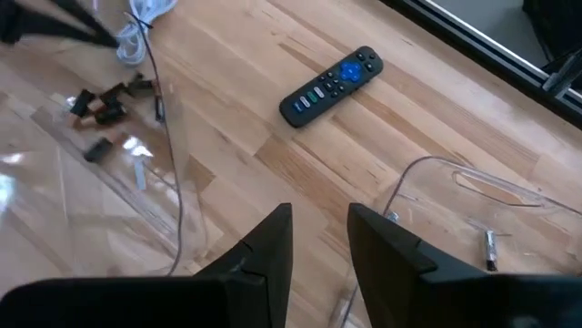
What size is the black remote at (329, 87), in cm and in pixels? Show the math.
Actual span ≈ 14.0 cm
Opposite edges: (284, 118), (377, 55)
Apparent span = √((377 − 284)² + (118 − 55)²) = 112 px
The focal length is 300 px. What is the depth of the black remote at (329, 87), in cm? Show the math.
Depth = focal length × actual span ÷ apparent span = 300 × 14.0 ÷ 112 = 37.5 cm
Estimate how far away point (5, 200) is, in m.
0.34
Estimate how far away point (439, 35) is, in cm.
39.1
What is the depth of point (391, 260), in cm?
7.0
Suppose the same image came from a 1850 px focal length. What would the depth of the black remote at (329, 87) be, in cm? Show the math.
Depth = focal length × actual span ÷ apparent span = 1850 × 14.0 ÷ 112 = 231.2 cm
